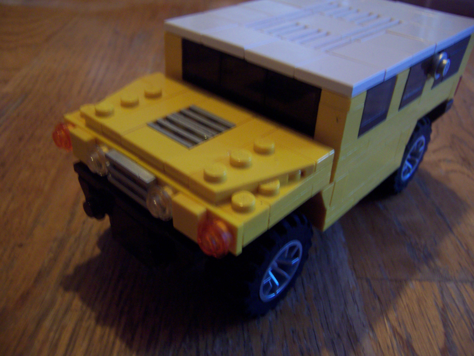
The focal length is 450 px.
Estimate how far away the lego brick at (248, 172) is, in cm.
9.9
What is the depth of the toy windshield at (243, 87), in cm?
12.5
